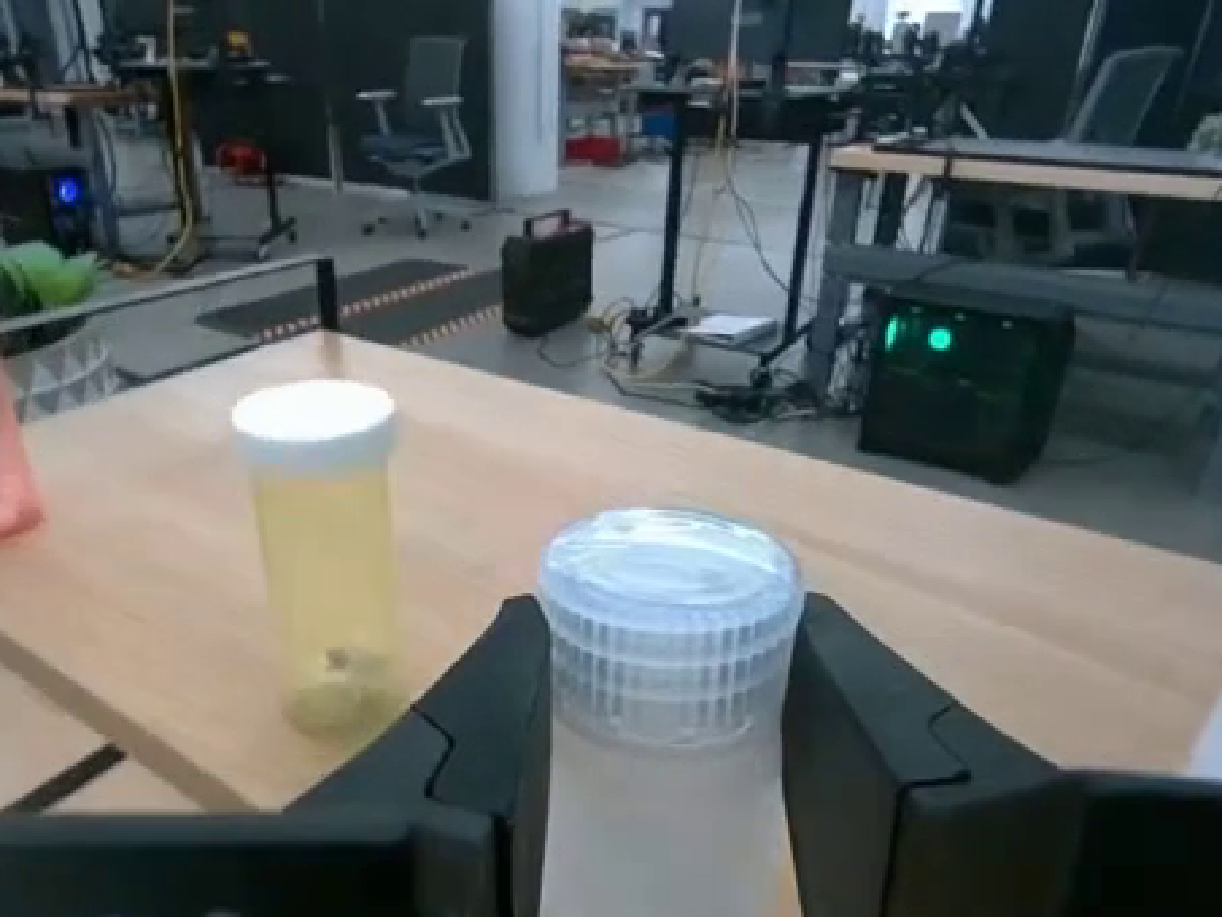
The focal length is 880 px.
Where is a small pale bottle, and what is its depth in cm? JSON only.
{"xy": [314, 427], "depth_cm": 14.1}
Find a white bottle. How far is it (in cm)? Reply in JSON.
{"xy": [667, 583], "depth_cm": 9.6}
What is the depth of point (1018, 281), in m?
2.424
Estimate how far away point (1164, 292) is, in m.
2.286
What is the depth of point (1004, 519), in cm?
24.3
